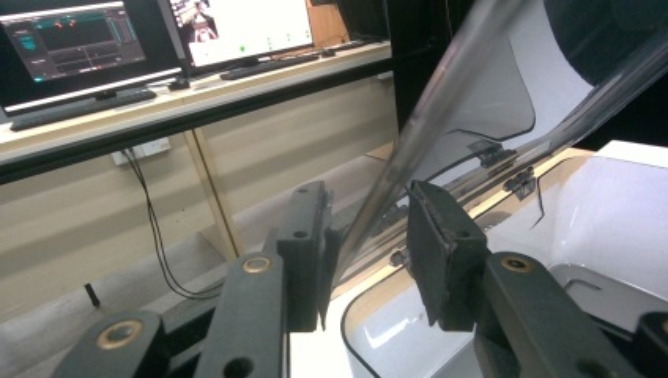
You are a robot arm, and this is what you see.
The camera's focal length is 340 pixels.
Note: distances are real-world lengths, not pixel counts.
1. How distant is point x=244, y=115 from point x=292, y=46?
around 0.522 metres
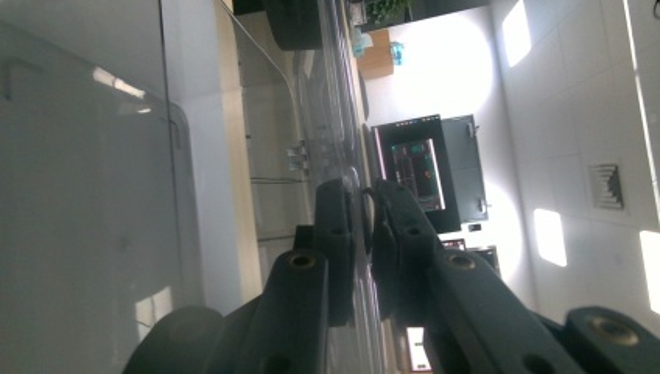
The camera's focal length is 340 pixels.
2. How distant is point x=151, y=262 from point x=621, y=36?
around 3.040 metres
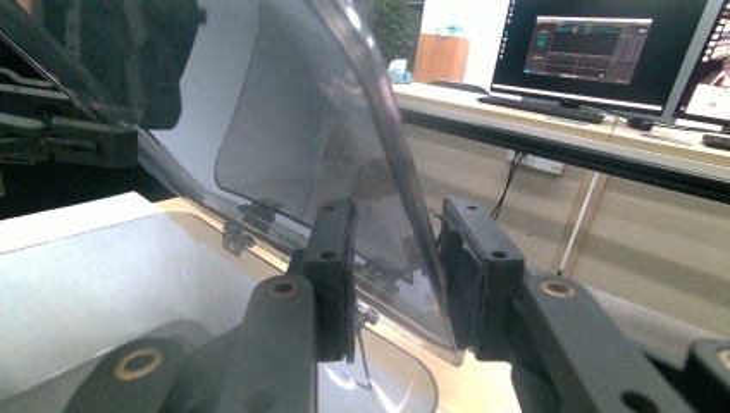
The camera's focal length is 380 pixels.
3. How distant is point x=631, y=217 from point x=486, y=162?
around 0.455 metres
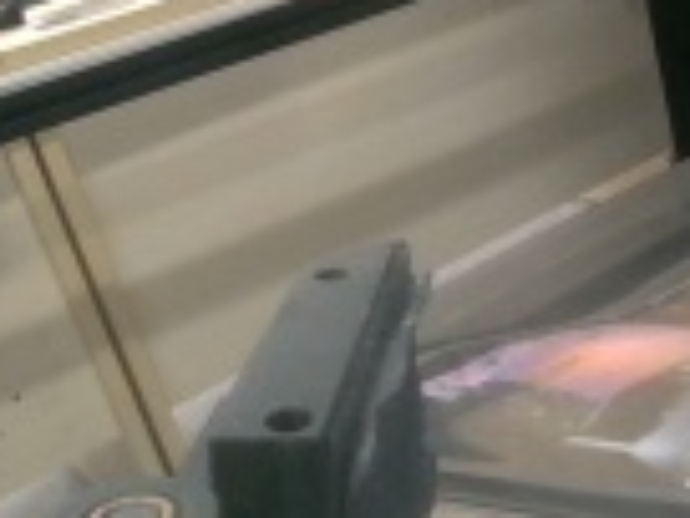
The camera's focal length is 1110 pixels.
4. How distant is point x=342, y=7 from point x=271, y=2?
around 0.070 metres
